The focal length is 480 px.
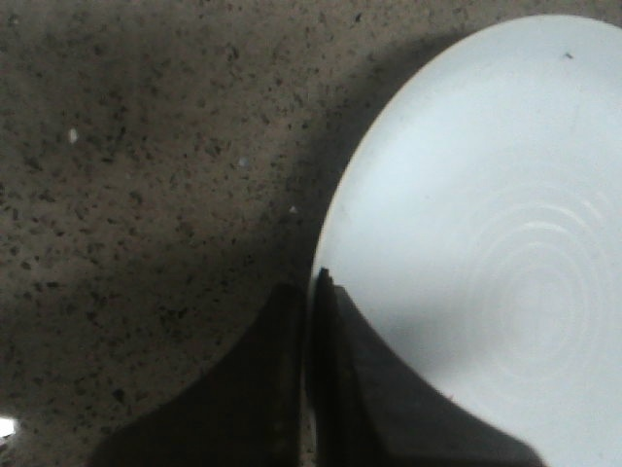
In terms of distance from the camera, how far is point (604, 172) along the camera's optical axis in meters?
0.179

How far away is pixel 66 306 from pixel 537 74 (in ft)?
0.533

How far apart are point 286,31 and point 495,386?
0.441 feet

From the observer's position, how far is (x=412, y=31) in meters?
0.163

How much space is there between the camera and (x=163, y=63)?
13.2cm

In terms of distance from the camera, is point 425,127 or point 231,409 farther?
point 425,127

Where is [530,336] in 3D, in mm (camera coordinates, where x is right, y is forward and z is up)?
(76, 168, -43)

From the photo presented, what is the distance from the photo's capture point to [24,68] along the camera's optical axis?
4.73 inches

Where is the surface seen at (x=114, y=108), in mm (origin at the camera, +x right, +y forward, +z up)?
(-52, 127, 27)

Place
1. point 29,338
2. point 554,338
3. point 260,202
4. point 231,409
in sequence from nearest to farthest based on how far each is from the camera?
point 231,409 → point 29,338 → point 260,202 → point 554,338

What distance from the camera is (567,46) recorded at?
0.165 metres

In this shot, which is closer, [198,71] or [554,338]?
[198,71]

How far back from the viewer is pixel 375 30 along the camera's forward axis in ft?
0.518

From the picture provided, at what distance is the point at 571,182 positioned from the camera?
0.175 meters

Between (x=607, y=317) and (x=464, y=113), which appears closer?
(x=464, y=113)

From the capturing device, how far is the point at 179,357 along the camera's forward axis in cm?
12.9

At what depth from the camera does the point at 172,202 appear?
0.429 ft

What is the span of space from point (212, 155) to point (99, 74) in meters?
0.035

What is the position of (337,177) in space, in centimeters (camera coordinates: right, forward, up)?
(0.8, 14.9, 1.1)

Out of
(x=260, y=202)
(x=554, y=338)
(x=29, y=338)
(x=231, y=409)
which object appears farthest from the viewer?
(x=554, y=338)

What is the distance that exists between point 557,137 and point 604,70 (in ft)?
0.096

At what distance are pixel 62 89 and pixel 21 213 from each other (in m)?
0.033

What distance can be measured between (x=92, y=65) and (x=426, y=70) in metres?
0.096
